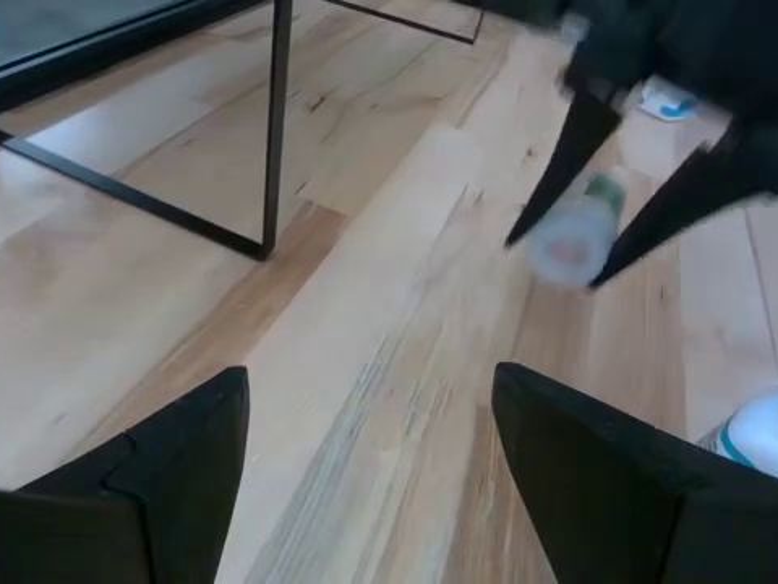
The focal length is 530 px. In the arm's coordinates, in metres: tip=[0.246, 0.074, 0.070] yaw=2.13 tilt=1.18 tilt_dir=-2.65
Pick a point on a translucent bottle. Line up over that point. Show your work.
Translucent bottle: pixel (777, 437)
Going straight down, the gripper lands at: (315, 550)
Offset right in the picture ≈ 0.119 m
Offset up in the picture ≈ 0.011 m
Picture right, in the arm's axes = (cos(yaw), sin(yaw)) = (cos(2.13), sin(2.13)) = (-0.531, 0.848)
Picture up, in the arm's axes = (-sin(yaw), cos(yaw)) = (-0.848, -0.531)
Move = offset right × picture right + offset up × picture up = 0.119 × (-0.531, 0.848) + 0.011 × (-0.848, -0.531) = (-0.073, 0.095) m
Target = tip + move = (0.246, 0.074) + (-0.073, 0.095) = (0.173, 0.169) m
Distance to move = √((-0.073)² + 0.095²) = 0.120 m
Lined up before moving (within 0.02 m)? 0.120 ≥ 0.02, so no
